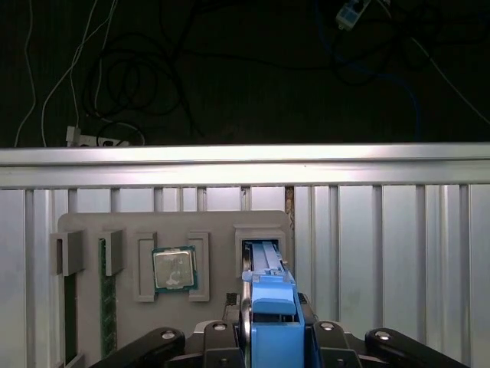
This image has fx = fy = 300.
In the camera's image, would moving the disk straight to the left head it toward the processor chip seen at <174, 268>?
Yes.
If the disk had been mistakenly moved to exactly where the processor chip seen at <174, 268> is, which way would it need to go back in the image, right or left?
Right.
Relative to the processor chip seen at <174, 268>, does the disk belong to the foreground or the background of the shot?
The foreground.
